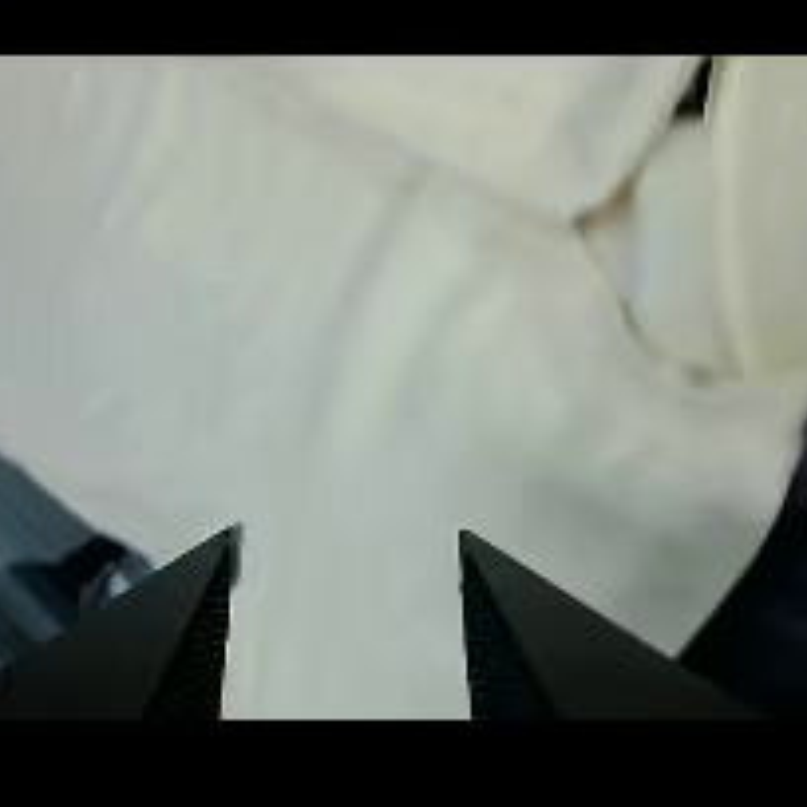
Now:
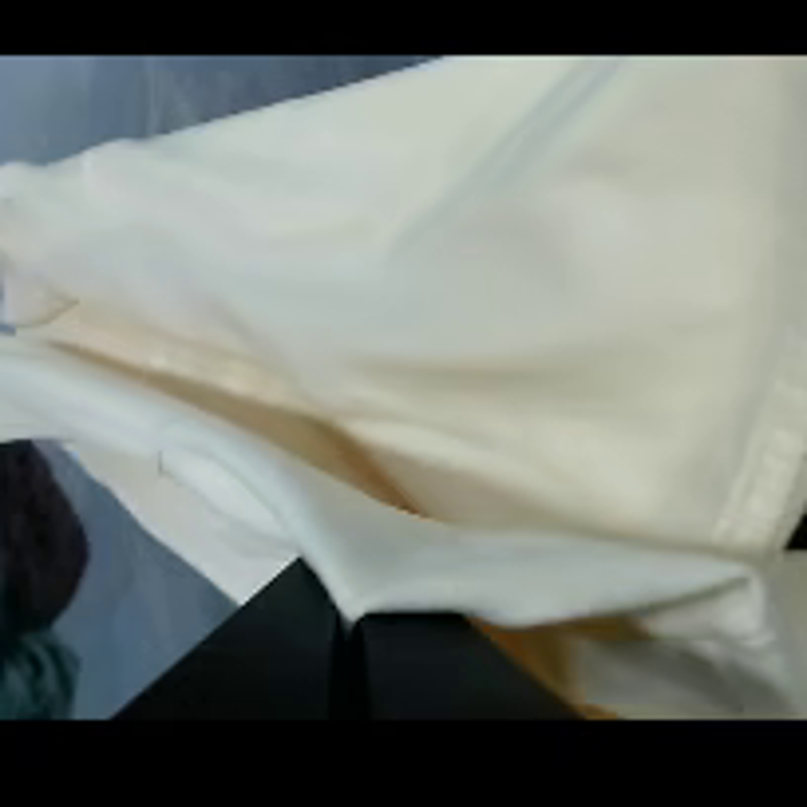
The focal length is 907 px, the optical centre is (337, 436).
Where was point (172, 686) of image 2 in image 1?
on the gripper
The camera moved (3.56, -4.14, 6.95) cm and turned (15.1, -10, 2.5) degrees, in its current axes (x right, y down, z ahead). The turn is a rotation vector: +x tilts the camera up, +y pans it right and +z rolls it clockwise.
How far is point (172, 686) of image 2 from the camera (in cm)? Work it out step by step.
Same point in image 1: it moves with the camera, so can't triangulate
Depth by eye ≈ 14.6 cm
